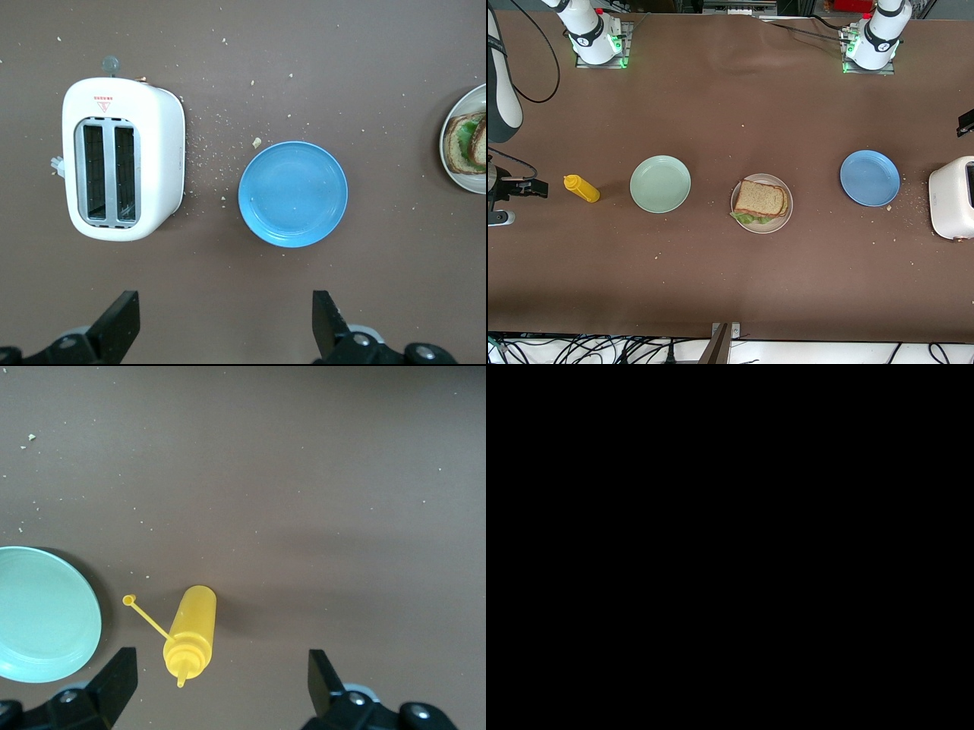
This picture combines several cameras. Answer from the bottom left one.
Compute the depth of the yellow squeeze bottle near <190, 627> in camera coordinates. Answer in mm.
~300 mm
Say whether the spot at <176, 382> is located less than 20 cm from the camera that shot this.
No
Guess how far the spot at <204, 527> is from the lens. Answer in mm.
~399 mm
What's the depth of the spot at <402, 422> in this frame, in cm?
~37.7 cm
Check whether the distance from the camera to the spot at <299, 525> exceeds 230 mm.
Yes
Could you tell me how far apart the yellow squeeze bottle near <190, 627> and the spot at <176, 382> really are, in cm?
~29.4 cm
